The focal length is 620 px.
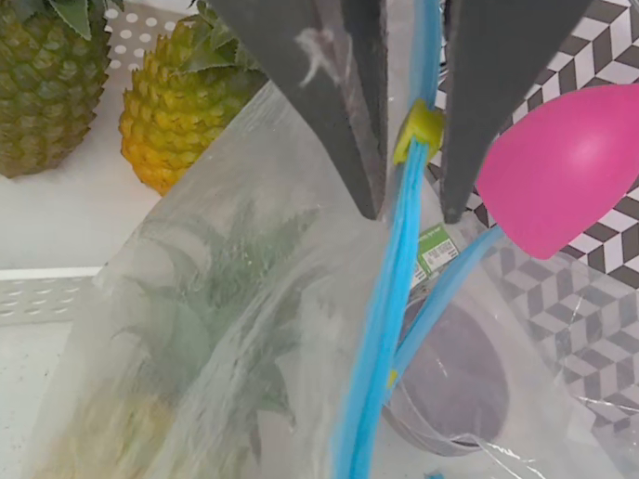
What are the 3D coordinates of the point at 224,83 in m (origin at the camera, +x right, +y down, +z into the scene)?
(-0.062, -0.095, 0.395)

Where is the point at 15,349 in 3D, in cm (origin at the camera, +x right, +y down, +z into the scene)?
(-18.7, 6.2, 37.7)

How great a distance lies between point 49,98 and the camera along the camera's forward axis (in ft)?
1.188

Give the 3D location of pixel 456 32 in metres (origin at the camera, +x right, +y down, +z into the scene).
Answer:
(0.020, -0.029, 0.092)

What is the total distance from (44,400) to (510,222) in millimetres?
296

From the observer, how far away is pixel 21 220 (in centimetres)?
41.3

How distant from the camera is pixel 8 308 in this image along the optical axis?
0.355 m

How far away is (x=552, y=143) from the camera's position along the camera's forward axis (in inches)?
14.74

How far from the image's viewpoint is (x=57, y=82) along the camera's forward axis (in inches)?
14.11

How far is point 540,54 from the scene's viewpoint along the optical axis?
9.2 centimetres

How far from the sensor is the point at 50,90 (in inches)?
14.11

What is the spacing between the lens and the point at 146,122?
0.424m

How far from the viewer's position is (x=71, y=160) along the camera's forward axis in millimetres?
456
